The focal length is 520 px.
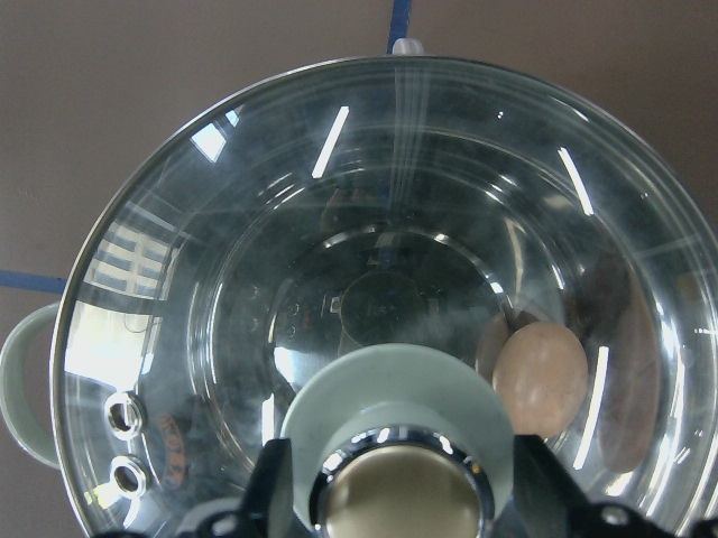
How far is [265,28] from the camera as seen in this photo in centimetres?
29.9

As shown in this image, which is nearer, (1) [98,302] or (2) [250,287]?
(1) [98,302]

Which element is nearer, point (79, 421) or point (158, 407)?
point (79, 421)

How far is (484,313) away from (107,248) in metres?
0.175

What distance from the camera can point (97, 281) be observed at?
0.181 metres

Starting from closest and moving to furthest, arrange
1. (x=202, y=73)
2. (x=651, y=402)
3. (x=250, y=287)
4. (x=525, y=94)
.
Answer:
(x=525, y=94)
(x=651, y=402)
(x=250, y=287)
(x=202, y=73)

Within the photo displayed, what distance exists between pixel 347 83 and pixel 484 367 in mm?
155

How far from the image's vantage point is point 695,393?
18.7 centimetres

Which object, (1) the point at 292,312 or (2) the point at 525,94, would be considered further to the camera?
(1) the point at 292,312

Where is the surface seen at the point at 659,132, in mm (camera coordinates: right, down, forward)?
(170, -77, 300)

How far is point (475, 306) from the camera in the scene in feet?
0.869

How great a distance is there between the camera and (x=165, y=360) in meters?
0.210

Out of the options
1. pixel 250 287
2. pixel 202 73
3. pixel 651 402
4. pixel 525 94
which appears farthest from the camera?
pixel 202 73

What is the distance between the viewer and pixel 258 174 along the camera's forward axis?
0.203m

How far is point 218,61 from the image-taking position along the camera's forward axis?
0.989 feet

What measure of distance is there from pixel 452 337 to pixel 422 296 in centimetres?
2.7

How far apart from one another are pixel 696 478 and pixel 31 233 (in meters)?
0.362

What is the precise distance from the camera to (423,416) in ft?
0.444

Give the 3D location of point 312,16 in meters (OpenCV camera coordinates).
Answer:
(-0.031, -0.143, 0.297)

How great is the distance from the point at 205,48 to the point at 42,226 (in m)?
0.147

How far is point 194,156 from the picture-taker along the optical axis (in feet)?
0.591

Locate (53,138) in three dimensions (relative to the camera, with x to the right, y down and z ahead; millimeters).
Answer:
(-187, -76, 309)

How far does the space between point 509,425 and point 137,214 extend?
0.140 meters
